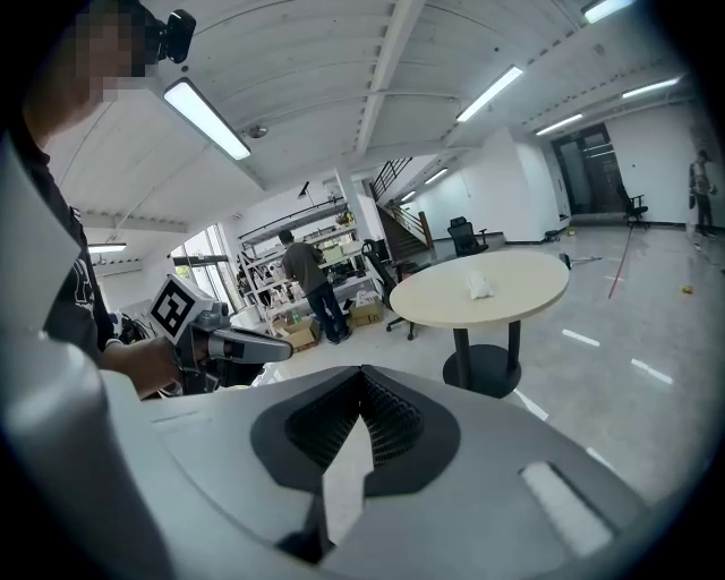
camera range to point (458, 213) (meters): 5.20
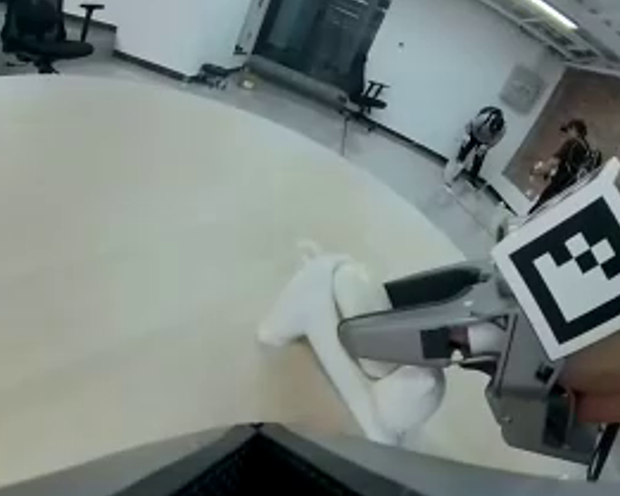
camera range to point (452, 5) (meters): 4.99
